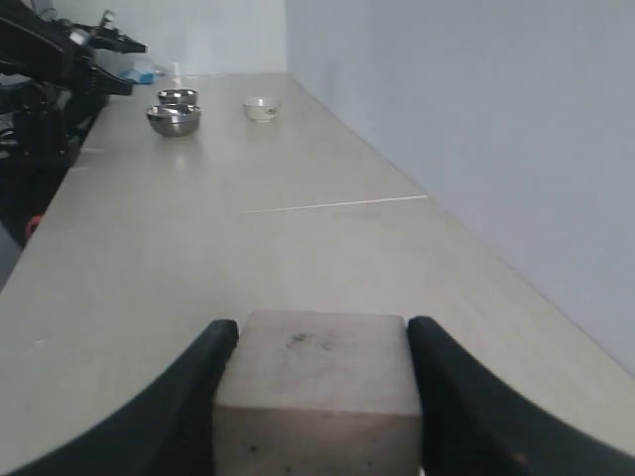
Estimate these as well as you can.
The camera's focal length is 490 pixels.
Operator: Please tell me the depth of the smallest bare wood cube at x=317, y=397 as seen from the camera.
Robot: 9.6 cm.
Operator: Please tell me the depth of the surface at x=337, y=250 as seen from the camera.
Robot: 74.6 cm.
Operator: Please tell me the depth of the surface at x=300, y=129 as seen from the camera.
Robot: 131.6 cm.
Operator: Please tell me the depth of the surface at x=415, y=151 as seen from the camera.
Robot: 93.7 cm.
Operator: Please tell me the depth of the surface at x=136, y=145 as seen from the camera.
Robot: 118.7 cm.
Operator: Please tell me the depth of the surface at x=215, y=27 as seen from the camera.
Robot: 191.4 cm.
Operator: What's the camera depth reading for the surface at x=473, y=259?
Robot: Estimated at 72.6 cm.
